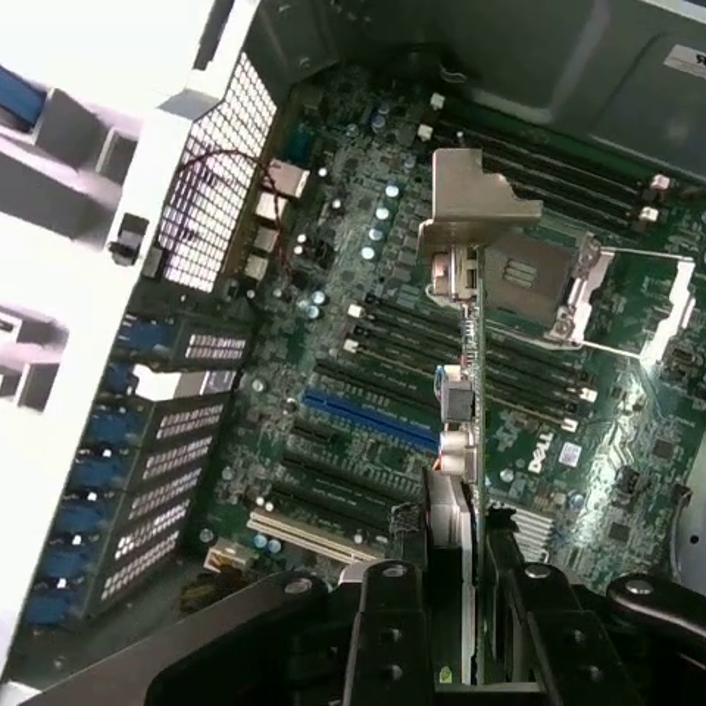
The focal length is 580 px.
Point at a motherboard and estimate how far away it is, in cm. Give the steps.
Position in the image: (617, 305)
Edges: (256, 310), (703, 430)
Apparent span = √((703 - 256)² + (430 - 310)²) = 463 px
Actual span ≈ 29.1 cm
Distance = focal length × actual span / apparent span = 580 × 29.1 / 463 = 36.5 cm
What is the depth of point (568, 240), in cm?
36.2
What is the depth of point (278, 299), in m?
0.365
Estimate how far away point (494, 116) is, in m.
0.364
